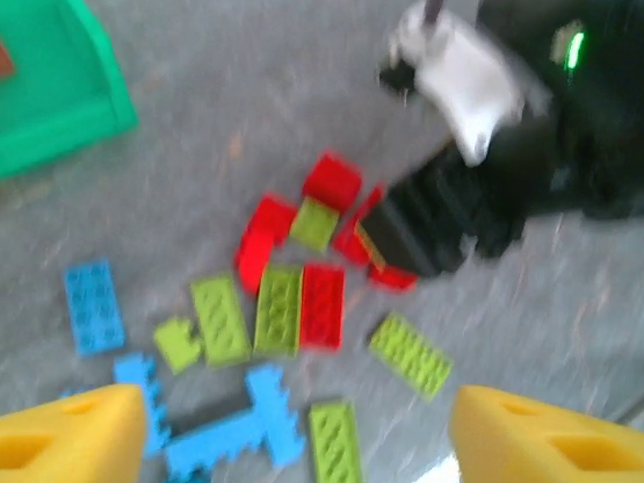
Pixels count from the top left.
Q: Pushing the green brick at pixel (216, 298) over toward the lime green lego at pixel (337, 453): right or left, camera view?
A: Right.
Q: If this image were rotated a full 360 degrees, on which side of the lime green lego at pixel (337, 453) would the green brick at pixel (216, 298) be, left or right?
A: Left.
